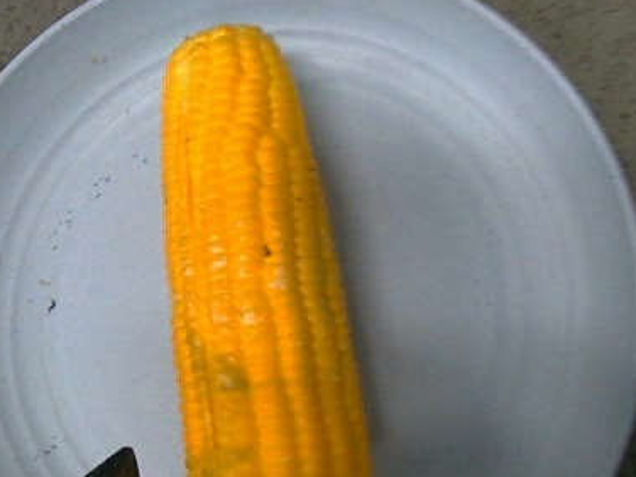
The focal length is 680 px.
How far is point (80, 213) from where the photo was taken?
0.763 feet

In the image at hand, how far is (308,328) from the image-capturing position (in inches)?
6.79

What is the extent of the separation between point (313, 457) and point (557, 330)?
8.5 cm

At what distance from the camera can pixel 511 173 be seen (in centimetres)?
21.1

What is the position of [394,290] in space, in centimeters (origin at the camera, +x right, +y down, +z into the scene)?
(2.4, 1.6, 21.1)

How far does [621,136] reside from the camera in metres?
0.222

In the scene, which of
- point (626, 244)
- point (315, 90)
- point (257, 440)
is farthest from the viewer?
point (315, 90)

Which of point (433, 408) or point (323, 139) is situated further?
point (323, 139)

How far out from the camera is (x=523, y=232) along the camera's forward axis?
0.207 metres

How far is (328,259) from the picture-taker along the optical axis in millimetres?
186

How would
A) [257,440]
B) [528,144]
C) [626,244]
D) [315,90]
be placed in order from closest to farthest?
[257,440] < [626,244] < [528,144] < [315,90]

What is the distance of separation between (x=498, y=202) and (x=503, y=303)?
0.032 meters

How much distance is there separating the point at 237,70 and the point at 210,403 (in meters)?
0.091

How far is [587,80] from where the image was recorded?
228mm

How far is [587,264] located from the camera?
195mm

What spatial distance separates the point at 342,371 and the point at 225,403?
0.032 meters

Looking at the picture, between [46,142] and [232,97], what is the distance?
0.261 feet

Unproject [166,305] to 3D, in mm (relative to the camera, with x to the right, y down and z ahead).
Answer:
(-49, 22, 221)

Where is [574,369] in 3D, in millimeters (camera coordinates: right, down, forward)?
(75, 38, 190)

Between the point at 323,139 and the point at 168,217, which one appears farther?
the point at 323,139

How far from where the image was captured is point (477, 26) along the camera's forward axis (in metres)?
0.208

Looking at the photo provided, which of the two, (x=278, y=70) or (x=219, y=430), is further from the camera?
(x=278, y=70)

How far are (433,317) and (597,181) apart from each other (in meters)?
0.062
